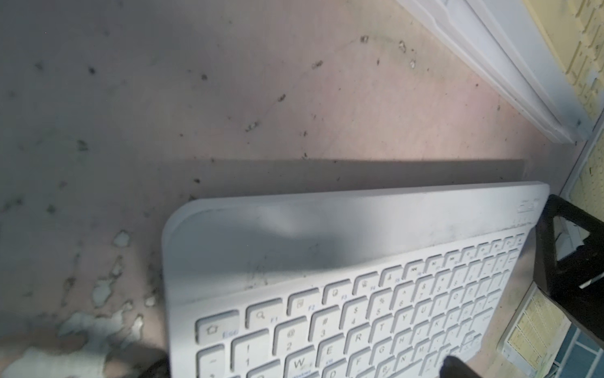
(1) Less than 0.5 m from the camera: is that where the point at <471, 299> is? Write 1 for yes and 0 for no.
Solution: 1
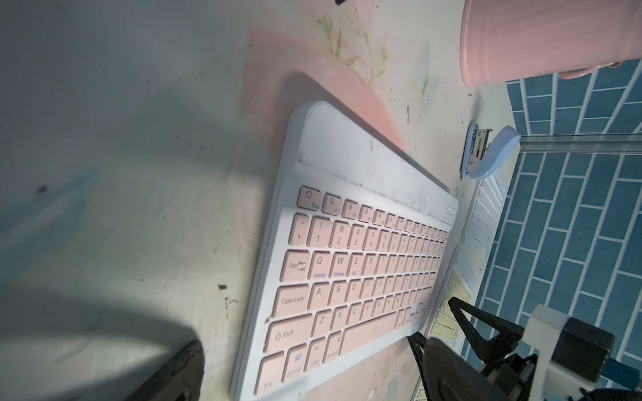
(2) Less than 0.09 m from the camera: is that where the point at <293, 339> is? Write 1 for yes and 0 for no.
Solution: 0
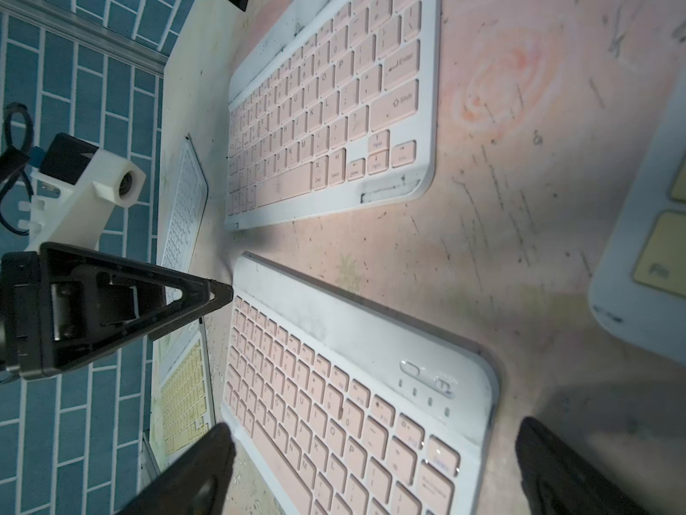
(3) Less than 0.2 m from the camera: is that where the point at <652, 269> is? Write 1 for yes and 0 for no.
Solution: 1
